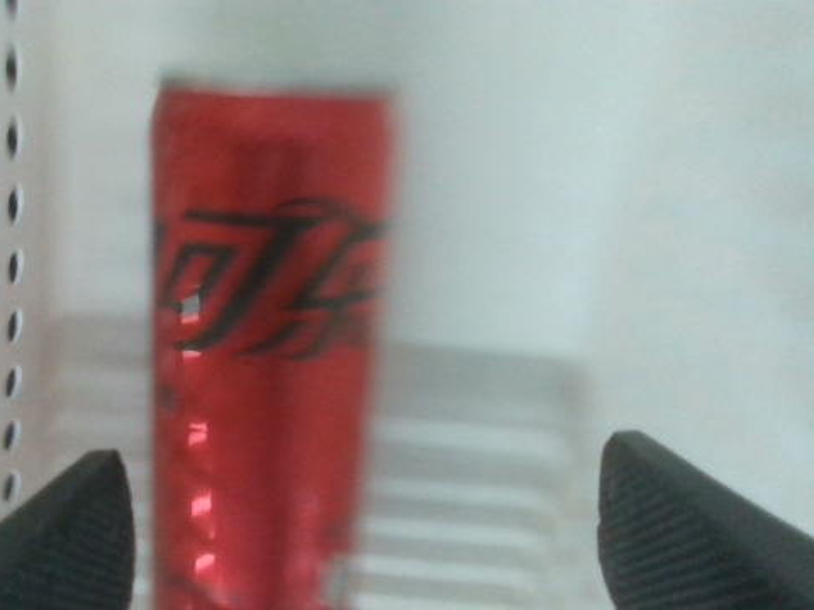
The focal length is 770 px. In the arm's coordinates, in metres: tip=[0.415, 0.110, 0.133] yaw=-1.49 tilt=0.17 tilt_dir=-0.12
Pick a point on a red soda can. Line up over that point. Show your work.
Red soda can: at (272, 339)
Spot straight below the gripper: (349, 337)
Error right in the image ≈ -0.019 m
Error up in the image ≈ 0.011 m
Image right, in the arm's axes = (cos(yaw), sin(yaw)) = (cos(-1.49), sin(-1.49)) = (0.081, -0.997)
Image up, in the arm's axes = (-sin(yaw), cos(yaw)) = (0.997, 0.081)
Move = error right × image right + error up × image up = -0.019 × (0.081, -0.997) + 0.011 × (0.997, 0.081) = (0.009, 0.020) m
New position = tip + move = (0.415, 0.110) + (0.009, 0.020) = (0.424, 0.130) m
Length of the move = √(0.009² + 0.020²) = 0.022 m
Lined up to begin with (within 0.02 m)? 0.022 ≥ 0.02, so no
